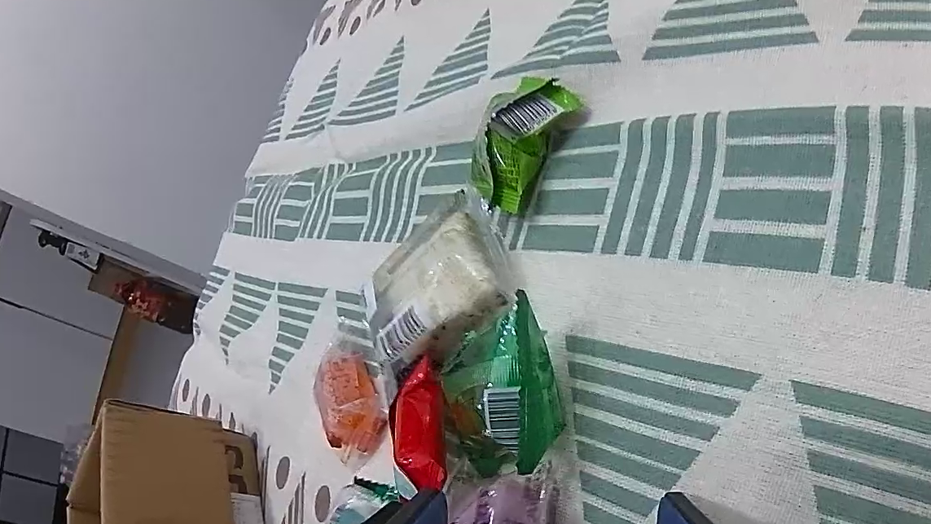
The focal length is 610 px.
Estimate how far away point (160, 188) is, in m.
1.114
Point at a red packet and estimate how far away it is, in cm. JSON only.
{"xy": [420, 408], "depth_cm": 19.9}
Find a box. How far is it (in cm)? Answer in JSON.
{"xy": [154, 474], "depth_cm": 25.7}
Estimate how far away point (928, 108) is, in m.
0.137
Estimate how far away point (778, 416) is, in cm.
14.8
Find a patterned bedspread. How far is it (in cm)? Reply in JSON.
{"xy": [850, 261], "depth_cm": 14.5}
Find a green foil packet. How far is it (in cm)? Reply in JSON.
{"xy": [511, 147], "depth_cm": 22.5}
